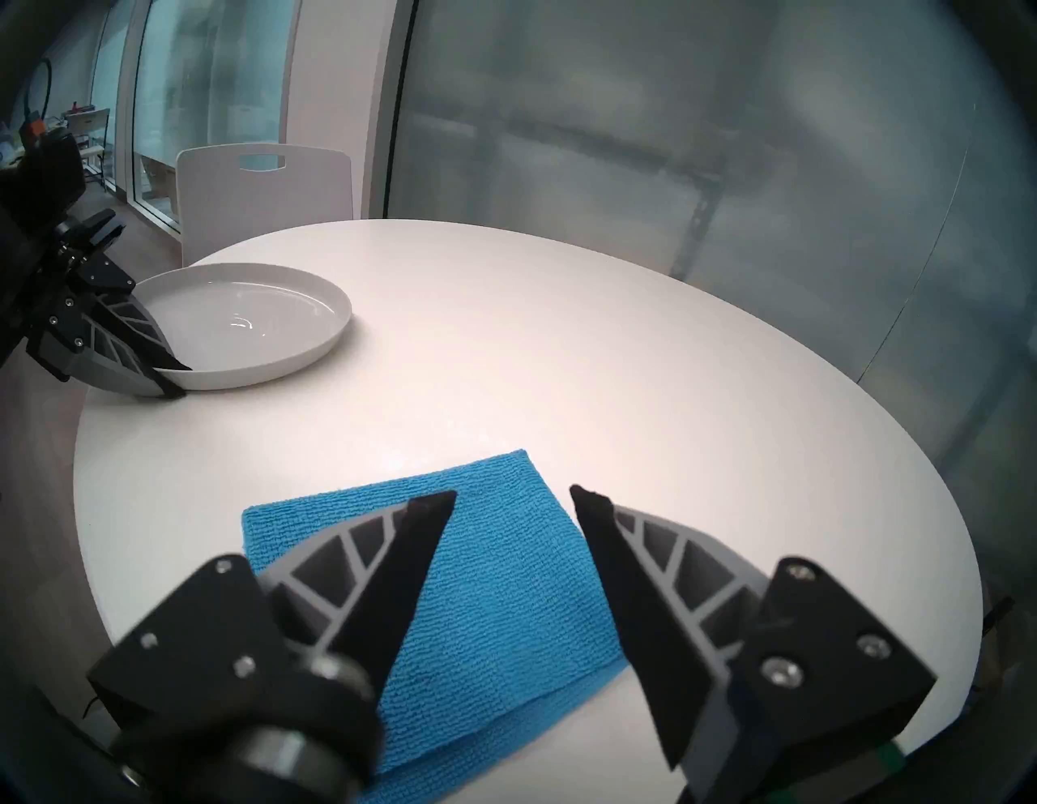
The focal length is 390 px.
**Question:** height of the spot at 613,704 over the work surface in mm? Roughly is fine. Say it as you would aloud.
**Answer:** Zero millimetres.

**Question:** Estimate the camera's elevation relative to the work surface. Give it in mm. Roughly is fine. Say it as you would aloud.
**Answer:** One hundred sixty-six millimetres.

